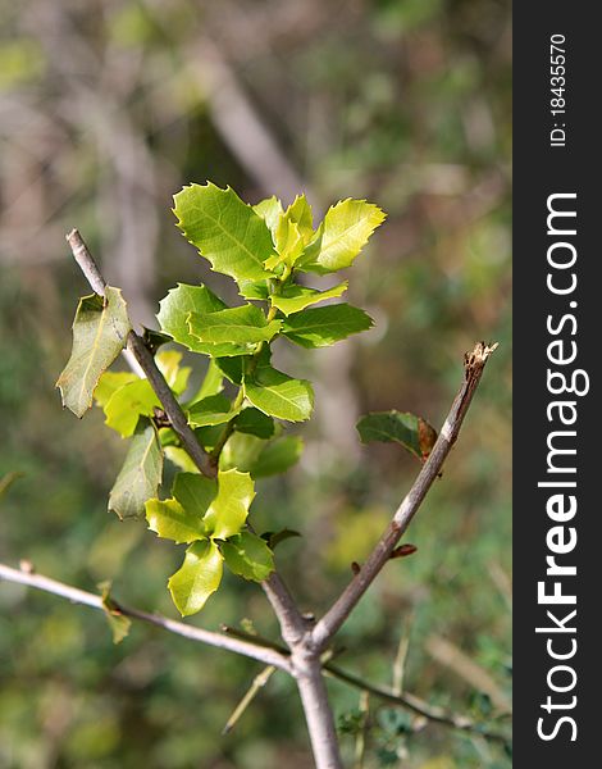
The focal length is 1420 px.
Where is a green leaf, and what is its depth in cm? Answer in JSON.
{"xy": [92, 346], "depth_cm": 33.1}
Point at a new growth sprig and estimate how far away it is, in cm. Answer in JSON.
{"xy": [231, 359], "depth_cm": 35.2}
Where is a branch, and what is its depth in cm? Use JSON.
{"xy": [190, 441], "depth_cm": 34.3}
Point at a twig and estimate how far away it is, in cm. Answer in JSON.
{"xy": [407, 501], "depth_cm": 34.3}
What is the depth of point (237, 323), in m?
0.338
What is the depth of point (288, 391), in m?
0.339
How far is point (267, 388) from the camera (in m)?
0.342
